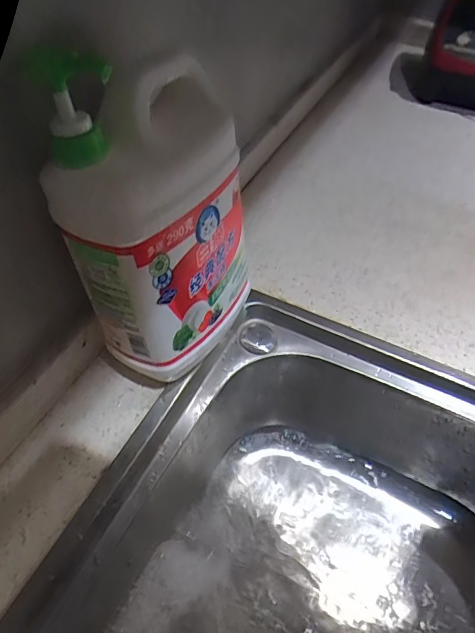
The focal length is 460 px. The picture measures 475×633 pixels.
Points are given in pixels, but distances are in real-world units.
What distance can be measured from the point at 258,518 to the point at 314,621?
0.366ft

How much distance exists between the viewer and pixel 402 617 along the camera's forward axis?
46.2 cm

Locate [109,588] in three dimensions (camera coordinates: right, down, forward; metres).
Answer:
(-0.114, 0.242, 0.411)

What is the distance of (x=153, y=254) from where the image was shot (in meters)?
0.312

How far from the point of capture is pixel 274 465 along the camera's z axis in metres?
0.545

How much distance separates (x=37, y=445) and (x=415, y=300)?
40.9cm

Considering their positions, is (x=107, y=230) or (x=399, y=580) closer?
(x=107, y=230)

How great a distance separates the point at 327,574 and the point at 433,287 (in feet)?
1.093

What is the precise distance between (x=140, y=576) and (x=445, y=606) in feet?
1.001

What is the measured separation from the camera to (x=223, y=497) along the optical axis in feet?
1.703

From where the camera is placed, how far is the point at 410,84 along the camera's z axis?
90.0cm

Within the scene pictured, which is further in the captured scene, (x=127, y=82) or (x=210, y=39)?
(x=210, y=39)

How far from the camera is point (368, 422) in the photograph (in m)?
0.502

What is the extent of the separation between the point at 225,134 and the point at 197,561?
1.275ft

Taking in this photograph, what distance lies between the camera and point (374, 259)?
1.786ft

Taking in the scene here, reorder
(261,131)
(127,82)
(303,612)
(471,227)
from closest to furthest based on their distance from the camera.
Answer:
(127,82) < (303,612) < (471,227) < (261,131)

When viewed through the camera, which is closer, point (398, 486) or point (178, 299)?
point (178, 299)

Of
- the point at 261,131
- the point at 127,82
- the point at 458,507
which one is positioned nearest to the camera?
the point at 127,82

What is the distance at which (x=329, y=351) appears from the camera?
1.557 ft

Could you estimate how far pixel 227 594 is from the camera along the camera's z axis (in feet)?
1.414

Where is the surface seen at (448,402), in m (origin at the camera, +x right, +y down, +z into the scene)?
(0.203, 0.083, 0.442)

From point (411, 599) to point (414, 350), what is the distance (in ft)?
0.826

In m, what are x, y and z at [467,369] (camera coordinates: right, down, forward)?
(0.225, 0.052, 0.452)
